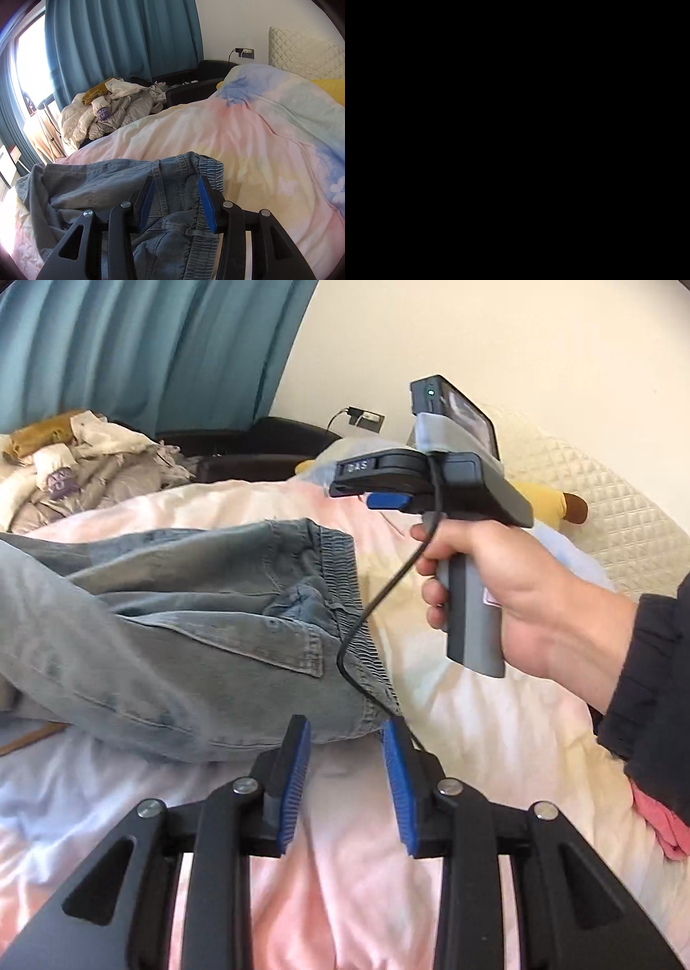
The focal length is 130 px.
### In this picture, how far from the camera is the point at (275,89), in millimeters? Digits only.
348

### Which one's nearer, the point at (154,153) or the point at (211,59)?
point at (154,153)

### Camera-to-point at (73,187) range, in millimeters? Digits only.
286

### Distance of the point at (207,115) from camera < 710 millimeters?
Yep.

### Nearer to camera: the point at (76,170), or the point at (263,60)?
point at (76,170)

